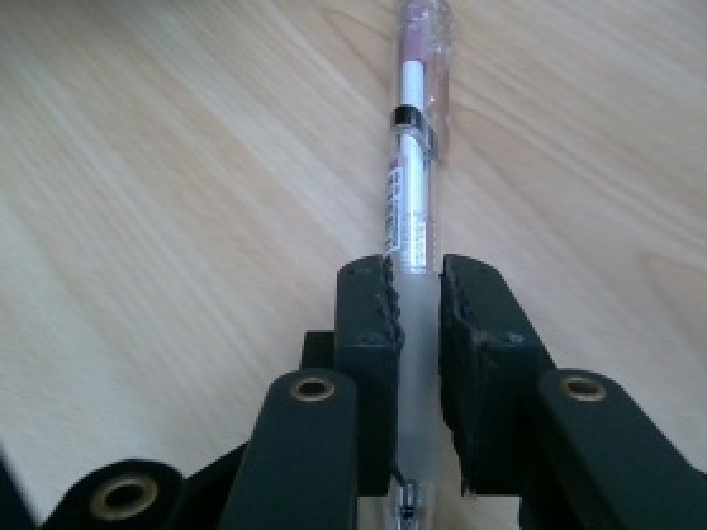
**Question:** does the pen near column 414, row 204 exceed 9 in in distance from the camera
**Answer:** No.

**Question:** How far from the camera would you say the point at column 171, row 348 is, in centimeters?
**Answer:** 11.8 cm.

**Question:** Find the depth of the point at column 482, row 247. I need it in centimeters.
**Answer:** 12.2 cm.

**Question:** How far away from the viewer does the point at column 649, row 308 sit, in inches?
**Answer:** 4.5 in.

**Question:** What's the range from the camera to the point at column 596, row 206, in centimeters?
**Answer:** 12.4 cm.

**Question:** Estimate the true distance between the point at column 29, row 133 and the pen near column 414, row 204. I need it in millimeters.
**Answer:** 107 mm.

